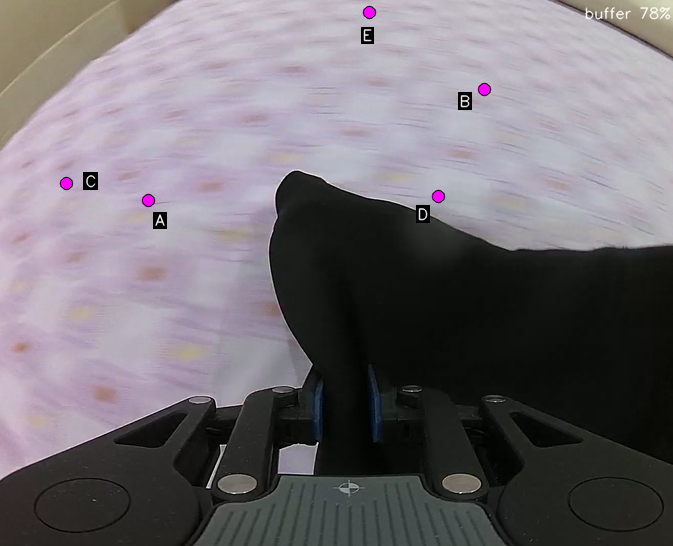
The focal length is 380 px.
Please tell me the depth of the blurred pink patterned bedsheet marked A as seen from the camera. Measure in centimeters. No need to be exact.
25 centimeters.
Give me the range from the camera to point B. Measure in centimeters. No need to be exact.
30 centimeters.
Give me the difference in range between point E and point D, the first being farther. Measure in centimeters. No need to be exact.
16 centimeters.
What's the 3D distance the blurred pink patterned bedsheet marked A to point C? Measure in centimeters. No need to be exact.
11 centimeters.
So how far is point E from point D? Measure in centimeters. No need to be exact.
32 centimeters.
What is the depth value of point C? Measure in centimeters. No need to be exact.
27 centimeters.
